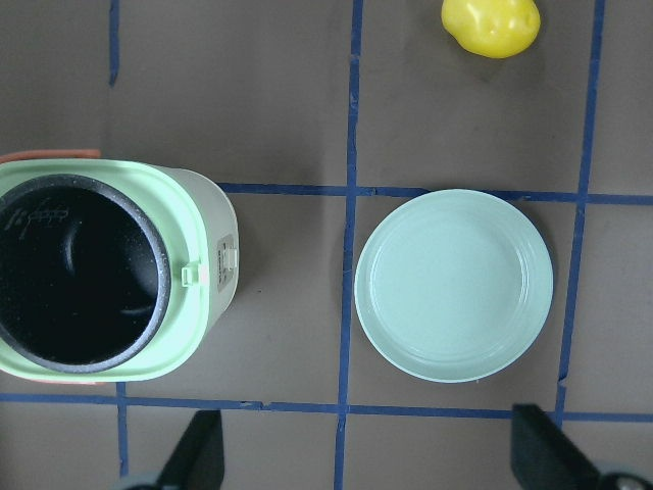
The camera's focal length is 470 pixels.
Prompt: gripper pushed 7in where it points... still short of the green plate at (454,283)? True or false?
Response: true

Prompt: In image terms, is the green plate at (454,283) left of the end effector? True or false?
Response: false

